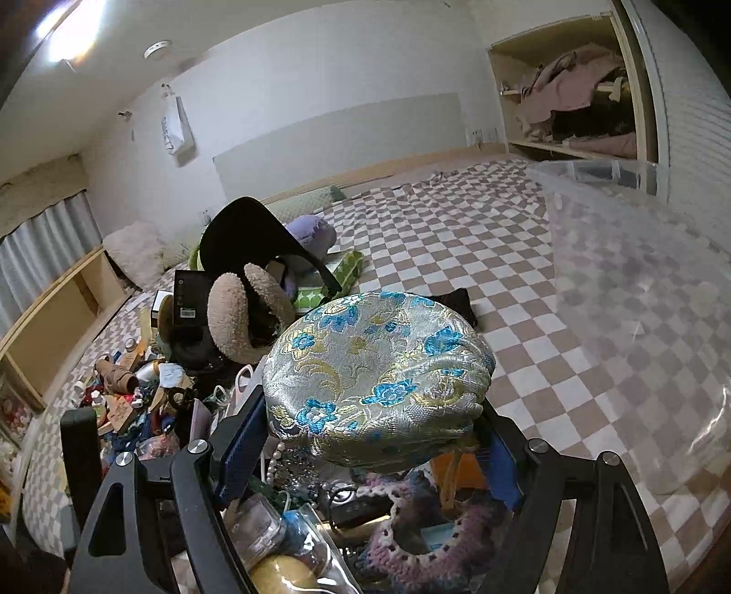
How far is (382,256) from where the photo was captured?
24.25 inches

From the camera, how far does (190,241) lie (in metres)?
1.109

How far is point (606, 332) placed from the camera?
0.698ft

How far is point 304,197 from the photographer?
111.4cm

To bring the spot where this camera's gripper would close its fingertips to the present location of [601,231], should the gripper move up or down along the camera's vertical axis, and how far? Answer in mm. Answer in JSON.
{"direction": "up", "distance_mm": 108}

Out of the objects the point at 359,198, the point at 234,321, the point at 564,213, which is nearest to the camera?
the point at 564,213

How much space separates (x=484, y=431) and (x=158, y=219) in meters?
1.607

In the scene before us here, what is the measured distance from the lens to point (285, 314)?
0.423 m

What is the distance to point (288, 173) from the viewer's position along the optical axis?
1118 mm

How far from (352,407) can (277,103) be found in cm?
131.5

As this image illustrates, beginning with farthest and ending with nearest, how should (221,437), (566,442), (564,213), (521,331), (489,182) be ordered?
(489,182), (521,331), (564,213), (566,442), (221,437)

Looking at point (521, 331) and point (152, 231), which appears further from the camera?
point (152, 231)

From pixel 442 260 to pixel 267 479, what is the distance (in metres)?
0.476

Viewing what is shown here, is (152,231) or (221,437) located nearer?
(221,437)

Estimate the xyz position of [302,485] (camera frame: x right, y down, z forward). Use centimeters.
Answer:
(-5.2, 13.7, 19.1)

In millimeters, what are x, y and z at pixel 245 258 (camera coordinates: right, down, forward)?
(-204, -93, 429)

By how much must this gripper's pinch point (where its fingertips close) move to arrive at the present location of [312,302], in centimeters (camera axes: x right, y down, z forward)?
(-9.5, -5.6, 34.1)

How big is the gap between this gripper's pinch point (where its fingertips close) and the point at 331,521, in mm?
123

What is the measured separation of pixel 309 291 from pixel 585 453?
46.8cm

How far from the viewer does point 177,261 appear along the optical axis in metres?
1.119

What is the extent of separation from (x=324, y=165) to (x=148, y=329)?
96.6cm

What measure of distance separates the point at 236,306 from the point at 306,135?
3.321ft

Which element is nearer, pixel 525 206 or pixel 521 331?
pixel 521 331

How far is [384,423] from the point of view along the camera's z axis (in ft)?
0.264

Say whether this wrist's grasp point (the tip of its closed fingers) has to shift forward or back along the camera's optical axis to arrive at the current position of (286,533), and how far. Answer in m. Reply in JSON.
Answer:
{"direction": "forward", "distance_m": 0.027}

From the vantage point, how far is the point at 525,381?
0.900ft

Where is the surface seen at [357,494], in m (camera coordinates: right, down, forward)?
(-0.007, 0.128, 0.171)
